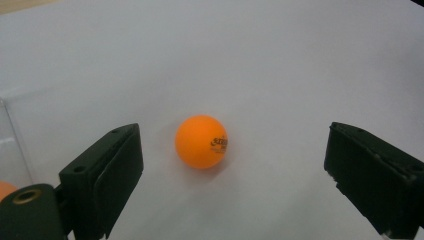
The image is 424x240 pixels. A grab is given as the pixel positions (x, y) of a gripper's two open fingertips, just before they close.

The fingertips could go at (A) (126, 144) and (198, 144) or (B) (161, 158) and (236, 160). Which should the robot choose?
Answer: B

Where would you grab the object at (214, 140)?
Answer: [[161, 144], [236, 156]]

